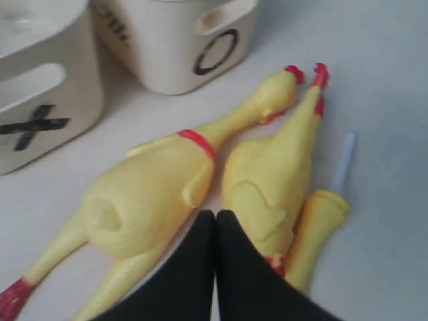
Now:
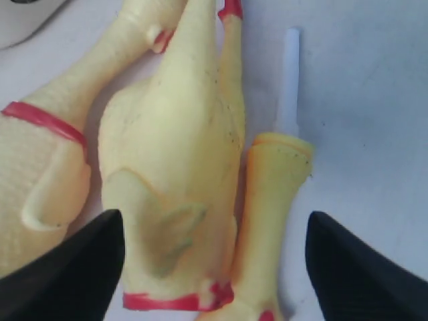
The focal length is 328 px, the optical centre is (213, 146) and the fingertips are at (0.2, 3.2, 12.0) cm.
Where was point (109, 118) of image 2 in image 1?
[240, 153]
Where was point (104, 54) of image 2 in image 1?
[240, 117]
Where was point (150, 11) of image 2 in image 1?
[270, 100]
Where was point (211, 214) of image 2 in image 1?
[287, 222]
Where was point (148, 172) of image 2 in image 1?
[262, 187]
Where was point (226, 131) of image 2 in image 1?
[302, 179]
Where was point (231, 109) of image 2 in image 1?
[305, 169]
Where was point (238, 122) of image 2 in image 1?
[307, 178]
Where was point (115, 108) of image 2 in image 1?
[245, 149]
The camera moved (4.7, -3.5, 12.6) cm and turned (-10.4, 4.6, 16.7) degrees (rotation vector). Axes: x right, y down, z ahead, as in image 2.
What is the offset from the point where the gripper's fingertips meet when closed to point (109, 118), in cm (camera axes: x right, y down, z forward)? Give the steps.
Same point in image 1: (240, 153)
Lens distortion: small
Without the rotation = (240, 153) rotated by (10.4, -4.6, -16.7) degrees = (206, 90)
Disparity in x = 206 - 109 = 97 px
Pixels from centre = 206 - 213 = -7 px
Depth = (focal length * move right - pixels from centre * move ahead) / disparity = (328 * 4.7 - (-7) * 12.6) / 97 = (1541.6 - (-88.2)) / 97 = 1629.8 / 97 = 16.8 cm
Right of the camera = (x - centre x) * depth / focal length = (109 - 213) * 16.8 / 328 = -5.3 cm
Down from the camera = (y - centre y) * depth / focal length = (118 - 146) * 16.8 / 328 = -1.4 cm
From the fingertips = (right, down, depth) - fingertips = (-5.3, -1.4, 16.8) - (0.2, 3.2, 12.0) = (-5.5, -4.6, 4.8) cm
If I closed now, would that point be between the fingertips? no
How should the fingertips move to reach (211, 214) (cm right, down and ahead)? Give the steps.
Same point in image 1: (287, 222)
Lens distortion: small
Without the rotation = (287, 222) rotated by (10.4, -4.6, -16.7) degrees = (268, 142)
Disparity in y = 142 - 214 = -72 px
Pixels from centre = 142 - 146 = -4 px
Depth = (focal length * move down - pixels from centre * move ahead) / disparity = (328 * (-3.5) - (-4) * 12.6) / (-72) = (-1148 - (-50.4)) / (-72) = -1097.6 / (-72) = 15.2 cm
Right of the camera = (x - centre x) * depth / focal length = (211 - 213) * 15.2 / 328 = -0.1 cm
Down from the camera = (y - centre y) * depth / focal length = (214 - 146) * 15.2 / 328 = 3.2 cm
From the fingertips = (right, down, depth) - fingertips = (-0.1, 3.2, 15.2) - (0.2, 3.2, 12.0) = (-0.3, 0.0, 3.2) cm
If I closed now, would that point be between the fingertips? no
